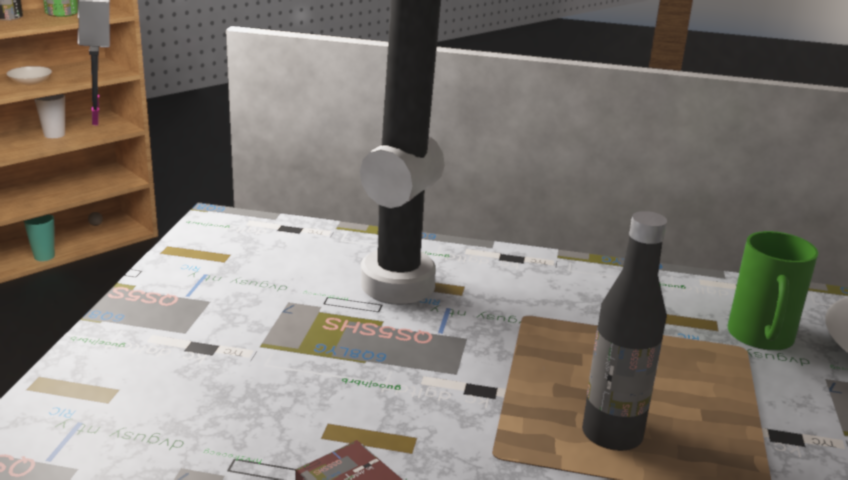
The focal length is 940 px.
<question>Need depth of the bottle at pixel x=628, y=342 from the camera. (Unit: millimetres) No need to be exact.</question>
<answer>844 millimeters</answer>
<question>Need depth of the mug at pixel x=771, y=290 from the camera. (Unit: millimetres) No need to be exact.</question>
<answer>1043 millimeters</answer>
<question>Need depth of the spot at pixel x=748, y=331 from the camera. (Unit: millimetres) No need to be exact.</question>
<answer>1076 millimeters</answer>
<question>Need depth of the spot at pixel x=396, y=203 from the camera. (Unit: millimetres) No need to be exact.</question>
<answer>1067 millimeters</answer>
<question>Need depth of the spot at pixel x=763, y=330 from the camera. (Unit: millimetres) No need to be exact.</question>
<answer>1065 millimeters</answer>
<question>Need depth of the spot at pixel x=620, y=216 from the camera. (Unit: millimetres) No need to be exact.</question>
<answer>1415 millimeters</answer>
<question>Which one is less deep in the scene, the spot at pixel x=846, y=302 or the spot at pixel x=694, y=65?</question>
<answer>the spot at pixel x=846, y=302</answer>
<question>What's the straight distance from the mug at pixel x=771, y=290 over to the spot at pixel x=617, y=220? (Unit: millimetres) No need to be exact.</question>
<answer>397 millimeters</answer>
